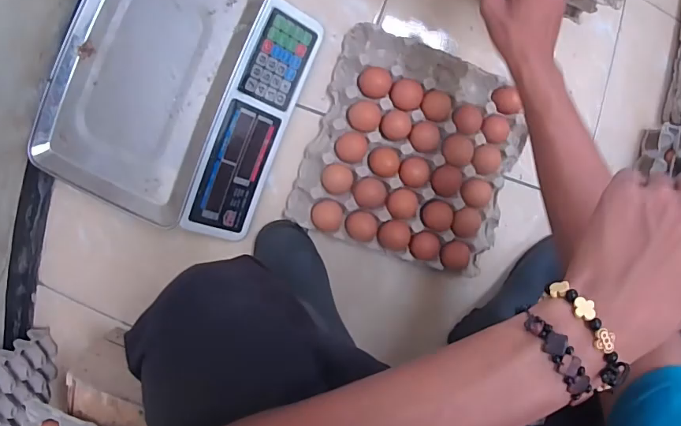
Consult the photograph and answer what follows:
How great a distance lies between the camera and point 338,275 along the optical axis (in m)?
0.678

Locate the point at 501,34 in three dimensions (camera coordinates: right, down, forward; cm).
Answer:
(15.2, -16.9, 42.2)

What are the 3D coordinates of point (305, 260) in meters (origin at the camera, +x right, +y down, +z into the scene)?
(-0.048, 0.064, 0.647)

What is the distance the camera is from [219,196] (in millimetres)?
623

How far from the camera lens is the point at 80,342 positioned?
2.280ft

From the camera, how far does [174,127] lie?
56.2 centimetres

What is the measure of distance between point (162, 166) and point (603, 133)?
0.685 m

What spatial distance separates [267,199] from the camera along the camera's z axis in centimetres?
67.9

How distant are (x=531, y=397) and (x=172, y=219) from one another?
476 mm

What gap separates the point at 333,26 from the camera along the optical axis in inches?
25.95

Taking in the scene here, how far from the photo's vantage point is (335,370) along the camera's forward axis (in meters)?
0.283

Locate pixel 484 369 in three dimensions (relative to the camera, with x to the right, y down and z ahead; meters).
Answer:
(0.061, 0.071, 0.202)

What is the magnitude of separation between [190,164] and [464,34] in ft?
1.458

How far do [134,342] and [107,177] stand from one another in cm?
34.4

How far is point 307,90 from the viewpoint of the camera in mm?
661

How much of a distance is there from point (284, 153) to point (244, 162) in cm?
6.4

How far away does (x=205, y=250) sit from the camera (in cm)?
67.4
